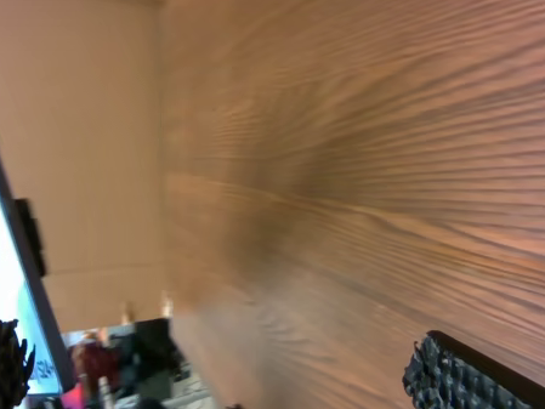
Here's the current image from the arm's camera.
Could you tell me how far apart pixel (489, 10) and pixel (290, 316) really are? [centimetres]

36 centimetres

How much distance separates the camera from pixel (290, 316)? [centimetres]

48 centimetres

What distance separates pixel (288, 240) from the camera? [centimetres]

48 centimetres

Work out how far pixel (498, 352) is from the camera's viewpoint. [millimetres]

270 millimetres

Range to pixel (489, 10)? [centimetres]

26 centimetres

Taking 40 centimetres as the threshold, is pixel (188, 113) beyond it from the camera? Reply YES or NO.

YES

